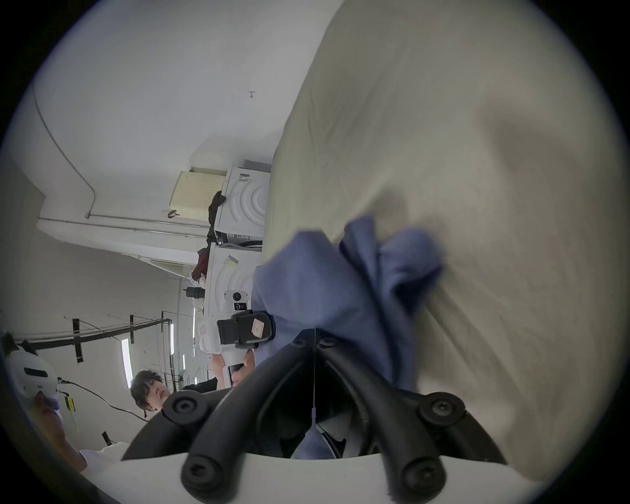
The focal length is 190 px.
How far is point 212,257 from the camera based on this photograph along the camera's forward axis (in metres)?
1.06

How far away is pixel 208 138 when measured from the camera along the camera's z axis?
108.7 cm

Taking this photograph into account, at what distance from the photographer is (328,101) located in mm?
260

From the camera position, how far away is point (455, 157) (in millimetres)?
71

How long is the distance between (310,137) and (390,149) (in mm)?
281

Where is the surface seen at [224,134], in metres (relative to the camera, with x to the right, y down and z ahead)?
(-0.664, -0.860, 1.084)

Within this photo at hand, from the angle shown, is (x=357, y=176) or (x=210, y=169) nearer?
(x=357, y=176)

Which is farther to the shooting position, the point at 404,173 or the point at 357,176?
the point at 357,176

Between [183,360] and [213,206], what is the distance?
3.89 m

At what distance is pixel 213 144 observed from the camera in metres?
1.17

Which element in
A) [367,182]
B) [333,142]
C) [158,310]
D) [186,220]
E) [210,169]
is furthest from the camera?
[158,310]

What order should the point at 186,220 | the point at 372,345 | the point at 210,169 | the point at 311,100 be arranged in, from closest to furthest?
1. the point at 372,345
2. the point at 311,100
3. the point at 210,169
4. the point at 186,220

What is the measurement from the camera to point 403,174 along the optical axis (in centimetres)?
11.0

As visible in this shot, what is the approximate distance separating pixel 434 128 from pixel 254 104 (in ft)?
4.05

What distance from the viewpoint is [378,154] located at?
135 mm

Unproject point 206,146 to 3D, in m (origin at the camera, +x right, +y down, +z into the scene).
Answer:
(-0.864, -0.842, 1.167)

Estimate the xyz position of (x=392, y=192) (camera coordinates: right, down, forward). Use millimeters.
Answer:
(54, -42, 120)

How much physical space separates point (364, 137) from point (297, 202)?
9.64 inches

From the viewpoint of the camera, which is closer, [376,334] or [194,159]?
[376,334]

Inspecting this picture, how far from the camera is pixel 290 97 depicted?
2.765 feet

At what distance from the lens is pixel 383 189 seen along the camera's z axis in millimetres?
129

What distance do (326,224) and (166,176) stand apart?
208.9 centimetres

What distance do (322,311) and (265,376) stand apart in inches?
1.79
